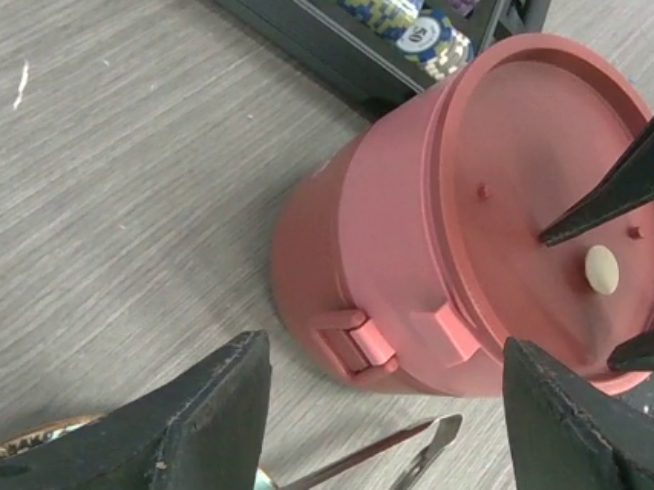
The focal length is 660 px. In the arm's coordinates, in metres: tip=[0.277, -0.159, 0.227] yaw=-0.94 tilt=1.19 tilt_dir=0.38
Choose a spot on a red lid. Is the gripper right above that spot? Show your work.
Red lid: at (546, 115)
Where the gripper would land: (165, 392)
Offset right in the image ≈ 0.107 m
Offset up in the image ≈ 0.105 m
Image right, in the arm's axes = (cos(yaw), sin(yaw)) = (cos(-0.94), sin(-0.94)) = (0.590, -0.808)
Image up, in the arm's axes = (-sin(yaw), cos(yaw)) = (0.808, 0.590)
Move = offset right × image right + offset up × image up = 0.107 × (0.590, -0.808) + 0.105 × (0.808, 0.590) = (0.148, -0.025) m
Goal = tip + move = (0.277, -0.159) + (0.148, -0.025) = (0.425, -0.184) m
Distance to move = √(0.148² + (-0.025)²) = 0.150 m
Lined up (within 0.02 m)? 0.150 ≥ 0.02, so no
